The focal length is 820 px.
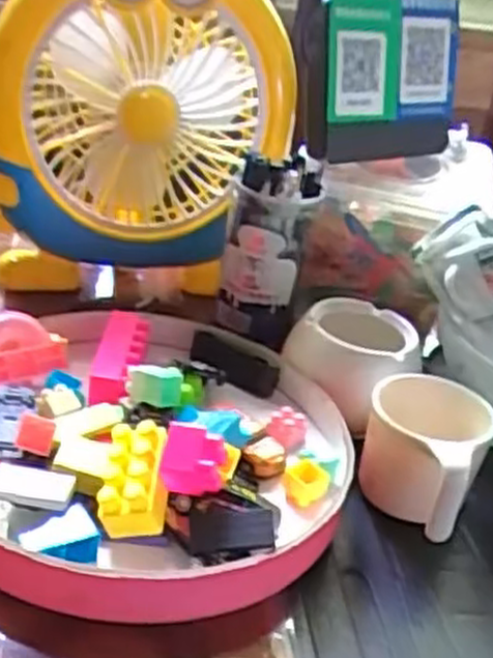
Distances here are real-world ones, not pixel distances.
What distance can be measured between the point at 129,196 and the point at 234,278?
0.150 metres

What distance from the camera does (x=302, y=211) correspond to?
59.2 cm

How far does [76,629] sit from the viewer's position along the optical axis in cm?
39.8

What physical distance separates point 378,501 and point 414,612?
3.35 inches

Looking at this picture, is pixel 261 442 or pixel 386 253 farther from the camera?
pixel 386 253

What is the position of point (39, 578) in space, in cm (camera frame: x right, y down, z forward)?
(-10.1, 12.2, 38.7)

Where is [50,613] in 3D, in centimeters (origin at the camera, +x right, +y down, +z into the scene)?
(-9.9, 14.4, 40.1)

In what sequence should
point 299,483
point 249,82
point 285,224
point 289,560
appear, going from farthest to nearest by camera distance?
point 249,82, point 285,224, point 299,483, point 289,560

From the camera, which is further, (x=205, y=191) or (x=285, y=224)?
(x=205, y=191)

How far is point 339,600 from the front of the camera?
0.458 metres

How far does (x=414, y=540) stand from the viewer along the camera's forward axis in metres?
0.519

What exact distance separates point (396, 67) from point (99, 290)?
304 mm

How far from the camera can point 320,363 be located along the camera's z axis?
0.576 metres

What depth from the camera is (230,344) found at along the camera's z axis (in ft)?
1.931

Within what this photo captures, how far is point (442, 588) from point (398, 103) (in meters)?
0.396

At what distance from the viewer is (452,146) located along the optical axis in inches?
29.49

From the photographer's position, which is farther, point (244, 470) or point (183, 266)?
point (183, 266)

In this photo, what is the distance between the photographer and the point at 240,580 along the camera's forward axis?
407mm

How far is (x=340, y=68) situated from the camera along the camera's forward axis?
25.43 inches

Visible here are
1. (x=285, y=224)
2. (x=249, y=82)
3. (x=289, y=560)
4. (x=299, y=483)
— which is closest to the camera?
(x=289, y=560)

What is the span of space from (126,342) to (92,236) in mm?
124

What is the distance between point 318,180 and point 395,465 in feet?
0.717

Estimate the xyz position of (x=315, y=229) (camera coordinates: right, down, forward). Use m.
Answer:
(0.054, -0.078, 0.667)
